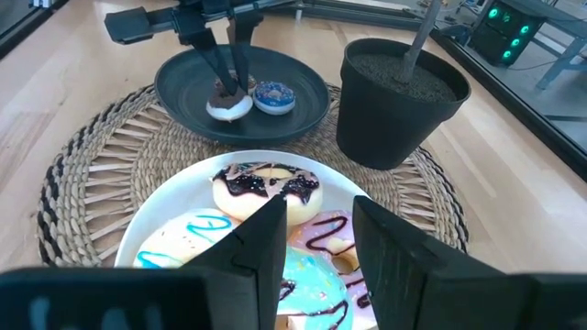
<question>Are the jaws located right of the black plate at pixel 184,79 in this frame?</question>
<answer>Yes</answer>
<question>is the white plate at pixel 184,193 on the right or left of the robot hand in this shot?</question>
<answer>left</answer>
<question>In the image, to move the white plate at pixel 184,193 to the black plate at pixel 184,79, is the direction down or up?</question>
<answer>up</answer>
